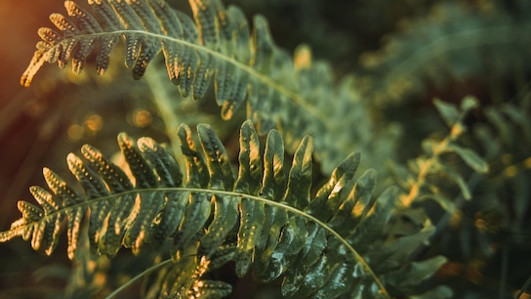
From the camera, how far is the fern frond near <217, 64>?
[A] 75.1 cm
[B] 38.0 cm
-> B
